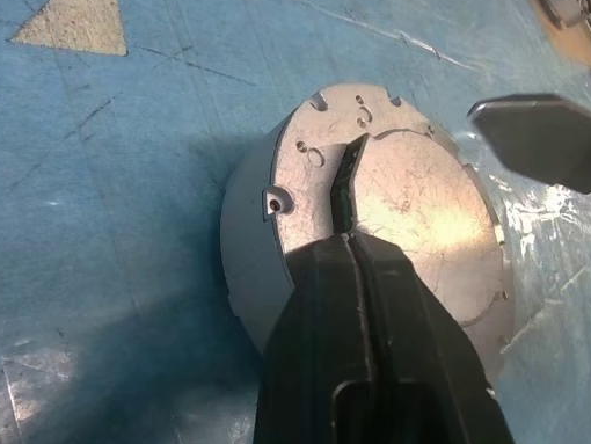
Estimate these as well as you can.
Input: In terms of depth, which comes first from the camera: the surface at (468, 174) or the surface at (2, 263)?
Output: It looks like the surface at (2, 263) is nearer.
Input: In terms of depth, which comes first from the camera: the surface at (546, 165) or the surface at (140, 177)?
Output: It looks like the surface at (140, 177) is nearer.
Input: In terms of depth, which comes first from the camera: the surface at (417, 325) or the surface at (554, 109)?
Output: It looks like the surface at (417, 325) is nearer.
Input: What is the direct line distance between the surface at (468, 174) and the surface at (140, 177)? A rough figure will do.
Output: Around 101 mm, point to point.
Input: Taking 50 mm as the threshold, is the surface at (21, 372) beyond it from the camera?
Output: Yes
